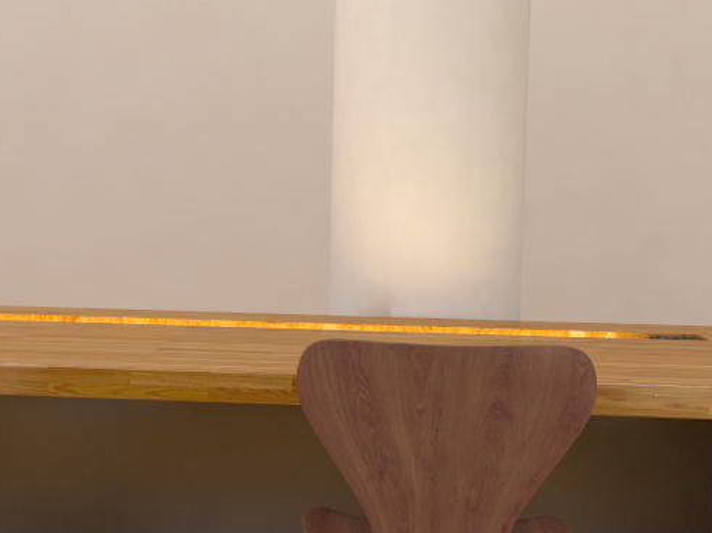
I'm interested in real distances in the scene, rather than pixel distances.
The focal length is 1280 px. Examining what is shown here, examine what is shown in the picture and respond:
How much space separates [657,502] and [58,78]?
266 cm

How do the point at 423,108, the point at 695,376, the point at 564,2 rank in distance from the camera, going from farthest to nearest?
1. the point at 564,2
2. the point at 423,108
3. the point at 695,376

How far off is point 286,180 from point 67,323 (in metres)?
2.07

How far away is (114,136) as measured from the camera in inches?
173

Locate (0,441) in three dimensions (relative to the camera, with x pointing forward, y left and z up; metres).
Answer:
(2.66, 0.75, -0.37)

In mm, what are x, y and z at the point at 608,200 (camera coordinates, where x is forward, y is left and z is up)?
(4385, -856, 223)

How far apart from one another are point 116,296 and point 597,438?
227 centimetres

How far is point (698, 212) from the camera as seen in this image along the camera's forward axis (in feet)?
14.4

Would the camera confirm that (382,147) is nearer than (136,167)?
Yes

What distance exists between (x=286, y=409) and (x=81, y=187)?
6.71 ft

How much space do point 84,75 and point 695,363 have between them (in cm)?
286

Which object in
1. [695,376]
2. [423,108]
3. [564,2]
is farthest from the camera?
[564,2]

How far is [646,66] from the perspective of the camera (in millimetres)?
4346

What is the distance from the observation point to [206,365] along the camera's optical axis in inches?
76.5

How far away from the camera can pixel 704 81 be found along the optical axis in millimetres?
4347

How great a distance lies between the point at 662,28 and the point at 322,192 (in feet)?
4.15

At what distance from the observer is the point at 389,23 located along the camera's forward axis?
2.65 meters

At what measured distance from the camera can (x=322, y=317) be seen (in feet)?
8.54

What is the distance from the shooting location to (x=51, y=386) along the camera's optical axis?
6.26 ft

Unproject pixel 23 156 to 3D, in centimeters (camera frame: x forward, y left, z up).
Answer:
(442, 116, 39)

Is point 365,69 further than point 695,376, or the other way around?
point 365,69

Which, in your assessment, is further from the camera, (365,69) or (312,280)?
(312,280)

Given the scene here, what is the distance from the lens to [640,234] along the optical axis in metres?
4.39
